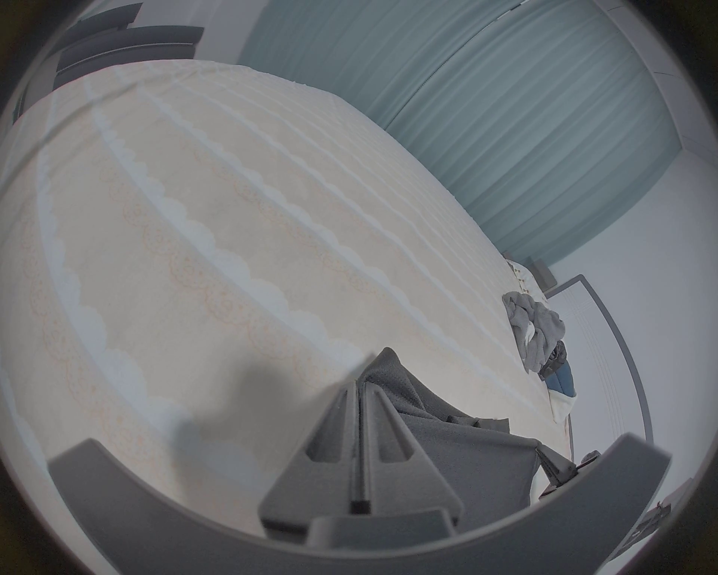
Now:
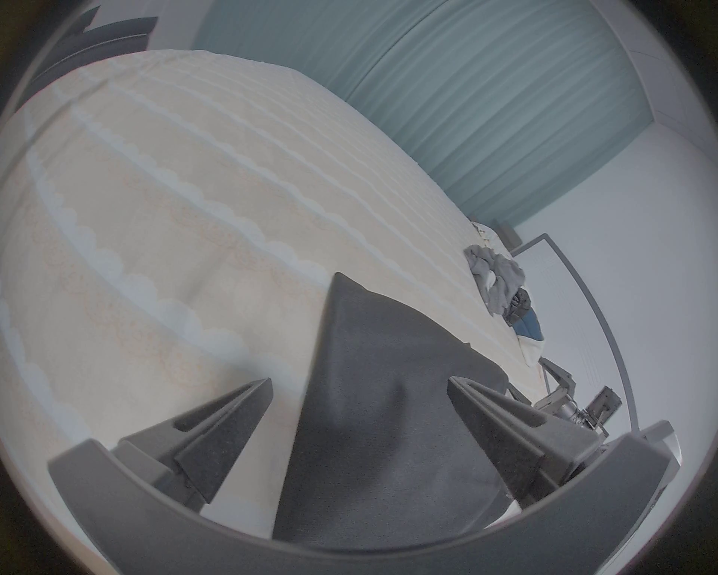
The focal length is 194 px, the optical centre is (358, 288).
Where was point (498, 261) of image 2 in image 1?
[538, 311]
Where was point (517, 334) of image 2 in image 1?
[549, 388]
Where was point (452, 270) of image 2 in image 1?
[493, 325]
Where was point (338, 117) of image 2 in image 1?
[379, 146]
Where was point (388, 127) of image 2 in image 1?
[426, 158]
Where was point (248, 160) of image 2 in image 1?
[277, 194]
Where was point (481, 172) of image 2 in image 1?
[519, 208]
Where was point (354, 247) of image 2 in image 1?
[396, 313]
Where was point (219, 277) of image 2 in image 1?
[223, 367]
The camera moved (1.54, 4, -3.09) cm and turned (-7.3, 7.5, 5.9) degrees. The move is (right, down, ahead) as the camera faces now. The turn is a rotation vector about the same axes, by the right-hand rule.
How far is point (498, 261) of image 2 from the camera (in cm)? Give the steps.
Match in image 1: (538, 311)
Lens distortion: too large to triangulate
Depth ~ 49.4 cm
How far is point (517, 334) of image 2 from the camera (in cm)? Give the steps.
Match in image 1: (549, 388)
Lens distortion: too large to triangulate
Depth ~ 59.1 cm
